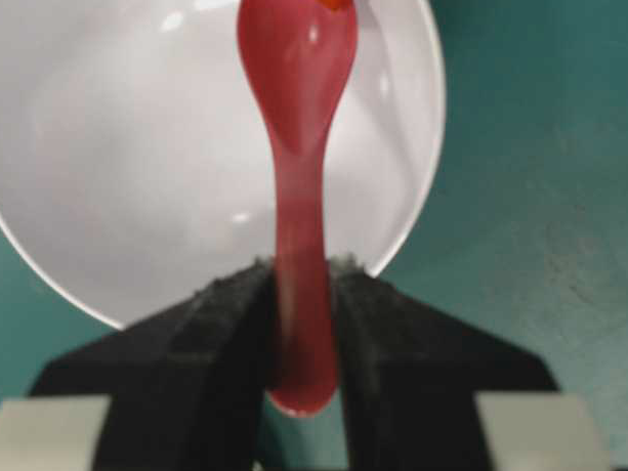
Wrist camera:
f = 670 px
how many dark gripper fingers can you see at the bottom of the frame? Two
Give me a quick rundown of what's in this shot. A gripper is holding a red spoon by its handle over a white, rounded dish on a flat surface.
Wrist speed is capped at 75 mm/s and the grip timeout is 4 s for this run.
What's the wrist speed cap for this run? The wrist speed cap is 75 mm/s.
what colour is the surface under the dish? It's a dark bluish green.
Depth of the handle seen at column 296, row 239 from the viewer? Round it. Roughly 16 centimeters from the viewpoint.
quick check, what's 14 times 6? 14 times 6 is 84.
